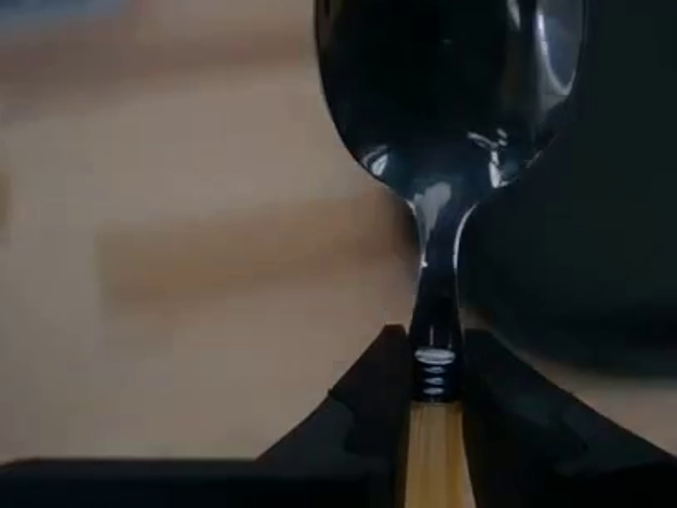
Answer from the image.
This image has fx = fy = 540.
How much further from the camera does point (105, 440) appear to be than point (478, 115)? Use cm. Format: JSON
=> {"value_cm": 9.8}
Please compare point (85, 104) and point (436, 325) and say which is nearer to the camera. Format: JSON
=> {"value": "point (436, 325)"}
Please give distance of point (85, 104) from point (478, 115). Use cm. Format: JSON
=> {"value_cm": 14.6}
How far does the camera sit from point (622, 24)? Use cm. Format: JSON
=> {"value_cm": 16.1}
